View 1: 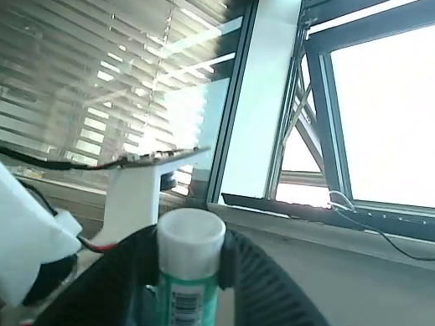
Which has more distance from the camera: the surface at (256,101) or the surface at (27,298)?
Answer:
The surface at (256,101)
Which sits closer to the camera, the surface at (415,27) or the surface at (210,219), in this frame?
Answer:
The surface at (210,219)
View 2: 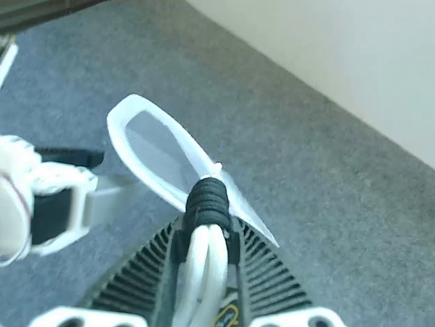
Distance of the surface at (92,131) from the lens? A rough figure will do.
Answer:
0.44 m
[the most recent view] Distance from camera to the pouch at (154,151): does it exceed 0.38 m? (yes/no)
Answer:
No
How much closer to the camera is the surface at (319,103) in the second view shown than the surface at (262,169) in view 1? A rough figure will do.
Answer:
0.39 m
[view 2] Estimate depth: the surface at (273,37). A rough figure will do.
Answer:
0.53 m
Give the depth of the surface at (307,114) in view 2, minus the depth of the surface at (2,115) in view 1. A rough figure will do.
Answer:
-0.10 m
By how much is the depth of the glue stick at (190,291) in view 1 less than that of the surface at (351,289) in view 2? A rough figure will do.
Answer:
0.23 m
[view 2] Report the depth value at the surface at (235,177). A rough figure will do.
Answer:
0.41 m
